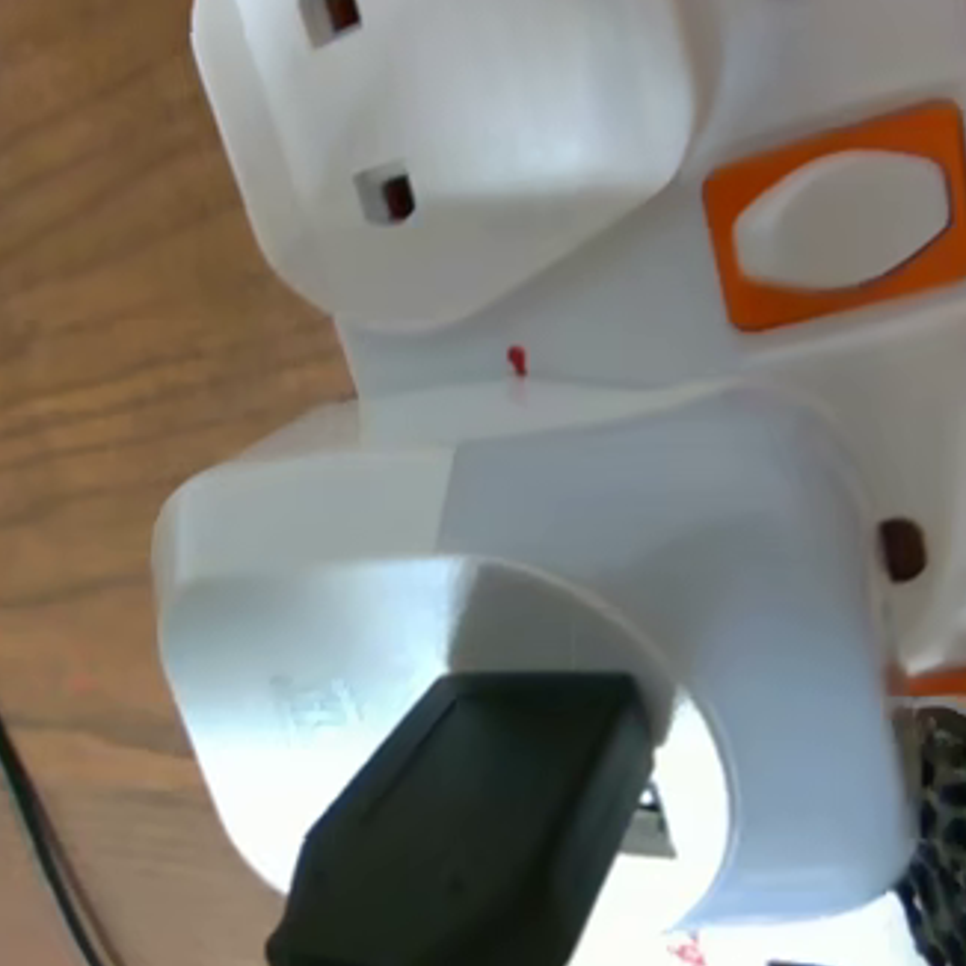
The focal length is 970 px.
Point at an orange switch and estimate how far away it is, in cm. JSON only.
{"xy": [848, 220], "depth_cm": 8.3}
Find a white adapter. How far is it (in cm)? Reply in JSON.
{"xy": [567, 620], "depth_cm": 6.9}
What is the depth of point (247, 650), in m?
0.09
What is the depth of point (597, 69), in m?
0.08
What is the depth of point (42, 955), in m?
0.25
